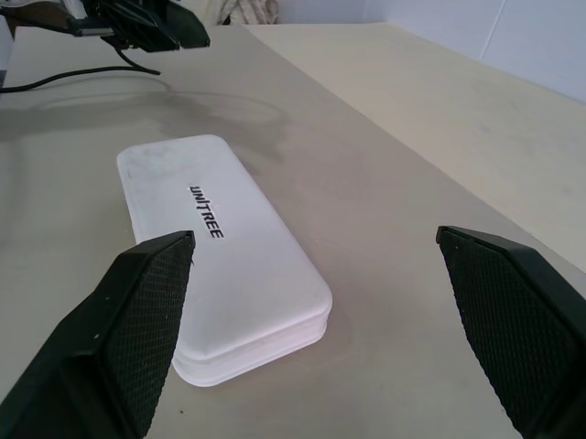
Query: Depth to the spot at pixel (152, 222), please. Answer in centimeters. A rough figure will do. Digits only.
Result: 22
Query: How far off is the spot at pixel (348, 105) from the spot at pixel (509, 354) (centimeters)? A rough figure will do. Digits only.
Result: 44
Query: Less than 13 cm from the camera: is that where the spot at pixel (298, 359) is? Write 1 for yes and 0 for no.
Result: 0
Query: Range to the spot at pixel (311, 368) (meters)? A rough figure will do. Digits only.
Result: 0.18
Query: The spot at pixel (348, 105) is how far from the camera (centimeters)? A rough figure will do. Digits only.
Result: 47
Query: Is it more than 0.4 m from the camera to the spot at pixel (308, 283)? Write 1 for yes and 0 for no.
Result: 0
